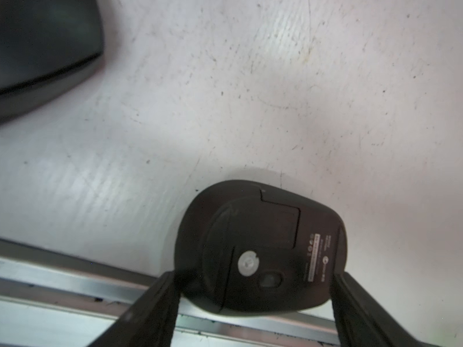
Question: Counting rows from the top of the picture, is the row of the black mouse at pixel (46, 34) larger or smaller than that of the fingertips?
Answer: smaller

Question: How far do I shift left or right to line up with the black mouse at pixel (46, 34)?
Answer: 0.082 meters left

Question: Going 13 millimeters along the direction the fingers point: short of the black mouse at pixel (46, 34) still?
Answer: yes

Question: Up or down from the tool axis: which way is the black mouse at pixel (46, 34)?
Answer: up

